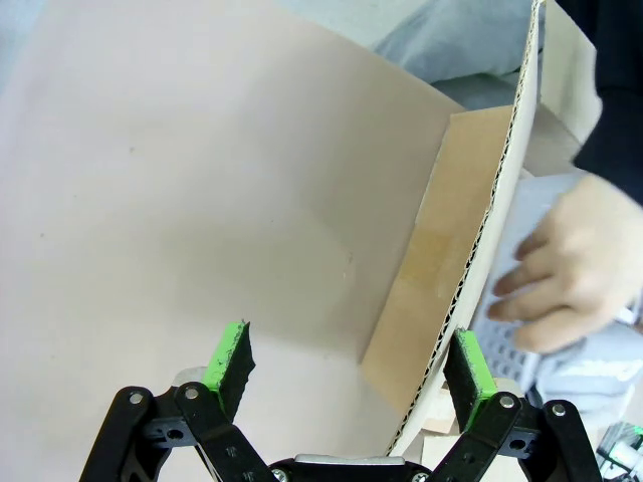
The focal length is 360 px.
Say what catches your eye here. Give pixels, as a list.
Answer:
- tray (506, 345)

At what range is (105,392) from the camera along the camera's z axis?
25.3 cm

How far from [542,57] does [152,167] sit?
303 millimetres

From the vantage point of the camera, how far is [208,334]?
0.28m

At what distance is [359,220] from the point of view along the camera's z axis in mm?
302

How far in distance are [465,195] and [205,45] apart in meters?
0.23

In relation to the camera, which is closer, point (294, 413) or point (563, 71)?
point (563, 71)

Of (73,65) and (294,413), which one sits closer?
(73,65)

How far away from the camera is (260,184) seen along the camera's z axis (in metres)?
0.27

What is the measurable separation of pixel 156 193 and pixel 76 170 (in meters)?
0.07

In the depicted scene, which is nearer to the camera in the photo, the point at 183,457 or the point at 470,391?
the point at 470,391

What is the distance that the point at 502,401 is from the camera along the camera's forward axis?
0.299ft

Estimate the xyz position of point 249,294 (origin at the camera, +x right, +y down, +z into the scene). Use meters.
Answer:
(-0.057, 0.038, 0.282)

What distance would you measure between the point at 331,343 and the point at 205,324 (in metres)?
0.11

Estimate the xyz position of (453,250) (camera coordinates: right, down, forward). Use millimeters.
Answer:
(101, 3, 269)

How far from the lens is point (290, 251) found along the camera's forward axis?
11.31 inches

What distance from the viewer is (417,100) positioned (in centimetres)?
30.0

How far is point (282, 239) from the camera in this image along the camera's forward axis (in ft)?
0.93
